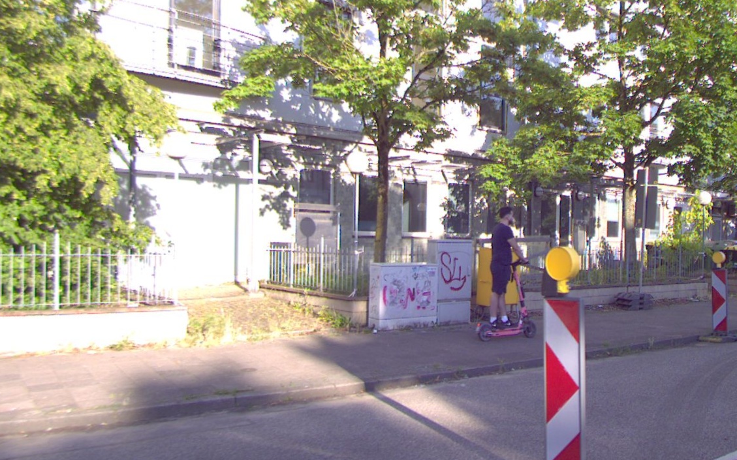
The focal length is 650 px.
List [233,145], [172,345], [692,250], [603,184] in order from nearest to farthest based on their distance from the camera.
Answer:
1. [172,345]
2. [233,145]
3. [692,250]
4. [603,184]

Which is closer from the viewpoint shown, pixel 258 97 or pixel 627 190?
pixel 258 97

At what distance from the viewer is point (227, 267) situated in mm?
14677

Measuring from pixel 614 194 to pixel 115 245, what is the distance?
1850 cm

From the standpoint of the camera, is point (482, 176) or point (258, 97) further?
point (482, 176)

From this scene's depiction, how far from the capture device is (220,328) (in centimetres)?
895

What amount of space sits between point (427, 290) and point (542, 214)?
14.0m

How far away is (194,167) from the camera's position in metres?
14.2

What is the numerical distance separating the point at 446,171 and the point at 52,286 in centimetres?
1100

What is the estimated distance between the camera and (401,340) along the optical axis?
9052mm

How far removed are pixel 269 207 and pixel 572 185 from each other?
37.0ft

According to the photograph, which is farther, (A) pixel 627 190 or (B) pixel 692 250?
(B) pixel 692 250

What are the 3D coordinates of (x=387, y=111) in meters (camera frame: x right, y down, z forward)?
(0.38, -2.10, 11.98)

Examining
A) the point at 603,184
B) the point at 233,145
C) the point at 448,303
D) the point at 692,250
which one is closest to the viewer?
the point at 448,303

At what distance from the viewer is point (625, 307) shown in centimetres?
1311

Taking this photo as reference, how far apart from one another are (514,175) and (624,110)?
333cm

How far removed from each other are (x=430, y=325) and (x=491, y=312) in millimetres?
1260

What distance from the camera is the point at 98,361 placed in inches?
305

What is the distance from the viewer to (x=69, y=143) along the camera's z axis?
8834 mm

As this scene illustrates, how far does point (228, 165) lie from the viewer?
14683 millimetres

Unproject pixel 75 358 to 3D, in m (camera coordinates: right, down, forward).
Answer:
(-3.28, 1.41, 7.83)

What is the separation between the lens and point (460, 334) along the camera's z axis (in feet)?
32.0

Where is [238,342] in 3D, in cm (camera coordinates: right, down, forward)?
(-170, 144, 892)
